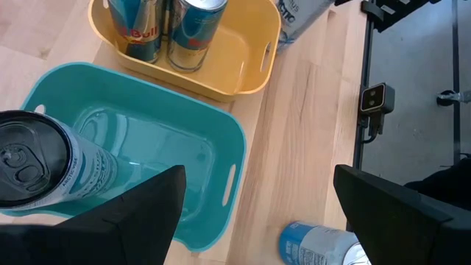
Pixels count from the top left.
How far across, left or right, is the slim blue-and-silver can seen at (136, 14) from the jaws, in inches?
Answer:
left by 4.1 in
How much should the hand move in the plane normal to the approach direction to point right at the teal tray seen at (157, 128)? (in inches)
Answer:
left by 4.5 in / down by 1.7 in
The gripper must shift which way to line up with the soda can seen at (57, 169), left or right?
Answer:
left
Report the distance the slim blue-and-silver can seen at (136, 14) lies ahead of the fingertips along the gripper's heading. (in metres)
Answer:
approximately 0.144 m
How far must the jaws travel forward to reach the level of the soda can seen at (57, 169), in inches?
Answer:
approximately 0.9 in
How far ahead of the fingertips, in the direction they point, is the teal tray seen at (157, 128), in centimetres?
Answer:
approximately 19.6 cm
